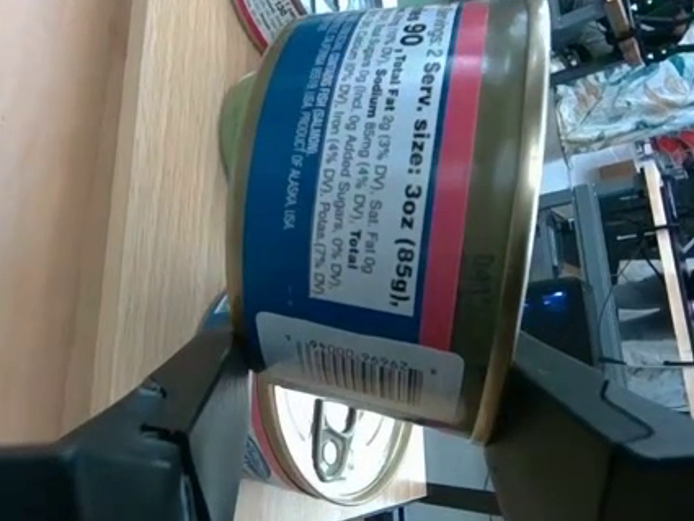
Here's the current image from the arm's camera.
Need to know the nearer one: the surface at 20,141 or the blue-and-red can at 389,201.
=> The blue-and-red can at 389,201
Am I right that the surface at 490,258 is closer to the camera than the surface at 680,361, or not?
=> Yes
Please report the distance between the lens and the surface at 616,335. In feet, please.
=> 8.1 ft
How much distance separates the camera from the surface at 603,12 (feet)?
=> 8.9 ft
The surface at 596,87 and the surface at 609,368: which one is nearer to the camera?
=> The surface at 609,368
